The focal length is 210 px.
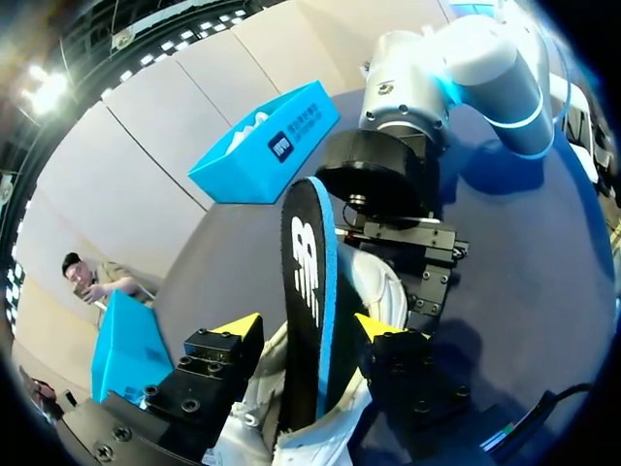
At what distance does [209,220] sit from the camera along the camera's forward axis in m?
0.559

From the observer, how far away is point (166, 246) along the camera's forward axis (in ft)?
4.402

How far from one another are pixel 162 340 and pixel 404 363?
518 mm

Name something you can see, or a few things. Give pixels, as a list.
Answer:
- insole [305,261]

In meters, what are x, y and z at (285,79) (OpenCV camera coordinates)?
(-0.265, -1.824, 1.835)

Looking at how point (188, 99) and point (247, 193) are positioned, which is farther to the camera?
point (188, 99)

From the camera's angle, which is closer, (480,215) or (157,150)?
(480,215)

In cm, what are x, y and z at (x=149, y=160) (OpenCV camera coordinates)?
(-120.2, -58.3, 112.7)

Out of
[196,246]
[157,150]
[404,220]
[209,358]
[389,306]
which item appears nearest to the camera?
[209,358]

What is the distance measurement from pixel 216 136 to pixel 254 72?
3.071ft

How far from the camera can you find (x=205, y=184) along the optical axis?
19.81 inches

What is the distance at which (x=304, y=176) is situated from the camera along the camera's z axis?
42.4cm

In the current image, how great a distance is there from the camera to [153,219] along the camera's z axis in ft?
4.059

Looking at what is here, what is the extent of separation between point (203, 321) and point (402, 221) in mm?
356

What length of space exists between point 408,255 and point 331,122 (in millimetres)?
464

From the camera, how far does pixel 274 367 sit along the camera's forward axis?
0.126m

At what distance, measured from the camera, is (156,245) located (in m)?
1.275

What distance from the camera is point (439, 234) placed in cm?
11.9
